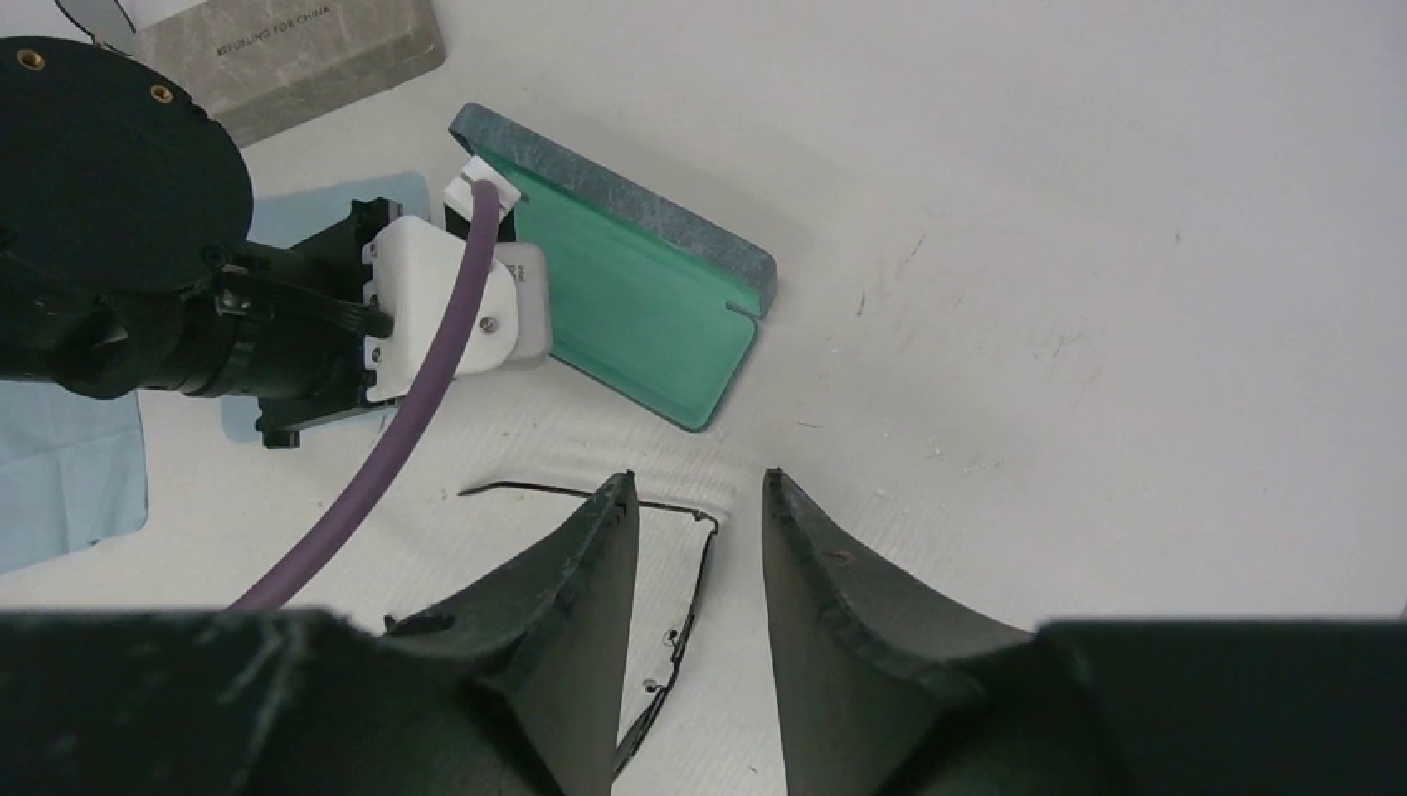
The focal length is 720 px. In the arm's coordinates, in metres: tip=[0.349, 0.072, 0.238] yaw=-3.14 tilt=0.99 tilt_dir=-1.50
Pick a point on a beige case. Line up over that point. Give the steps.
Beige case: pixel (271, 58)
Going straight down, the gripper lands at: (747, 486)
Error right in the picture ≈ -0.253 m
Error up in the picture ≈ 0.229 m
Picture right, in the arm's axes = (cos(yaw), sin(yaw)) = (cos(-3.14), sin(-3.14)) = (-1.000, -0.002)
Picture up, in the arm's axes = (-sin(yaw), cos(yaw)) = (0.002, -1.000)
Move = error right · picture right + error up · picture up = -0.253 · (-1.000, -0.002) + 0.229 · (0.002, -1.000) = (0.253, -0.228) m
Goal = tip + move = (0.349, 0.072) + (0.253, -0.228) = (0.602, -0.156) m
Length of the move = √(0.253² + (-0.228)²) = 0.341 m
Lined up to begin with (within 0.02 m)? 0.341 ≥ 0.02, so no
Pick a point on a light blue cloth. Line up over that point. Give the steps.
Light blue cloth: pixel (70, 438)
Going straight down, the gripper lands at: (747, 486)
Error right in the picture ≈ -0.391 m
Error up in the picture ≈ 0.028 m
Picture right, in the arm's axes = (cos(yaw), sin(yaw)) = (cos(-3.14), sin(-3.14)) = (-1.000, -0.002)
Picture up, in the arm's axes = (-sin(yaw), cos(yaw)) = (0.002, -1.000)
Move = error right · picture right + error up · picture up = -0.391 · (-1.000, -0.002) + 0.028 · (0.002, -1.000) = (0.391, -0.027) m
Goal = tip + move = (0.349, 0.072) + (0.391, -0.027) = (0.740, 0.045) m
Length of the move = √(0.391² + (-0.027)²) = 0.392 m
Lined up to begin with (within 0.02 m)? 0.392 ≥ 0.02, so no
